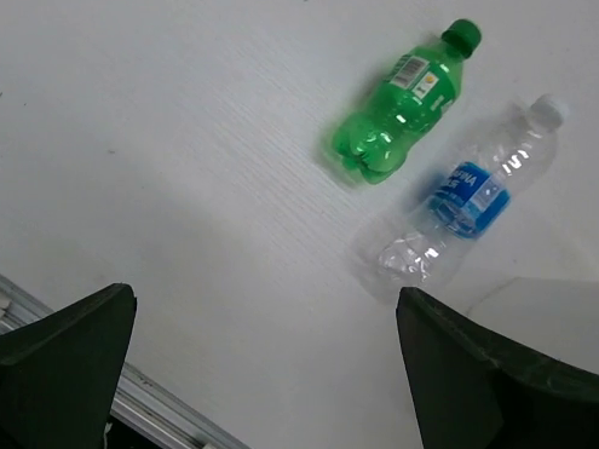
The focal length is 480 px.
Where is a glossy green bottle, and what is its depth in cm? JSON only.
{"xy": [374, 140], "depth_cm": 38.9}
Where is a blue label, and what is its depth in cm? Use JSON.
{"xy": [467, 202], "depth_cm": 39.9}
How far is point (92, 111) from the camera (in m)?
0.39
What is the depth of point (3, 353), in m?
0.09
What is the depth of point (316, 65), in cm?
41.9
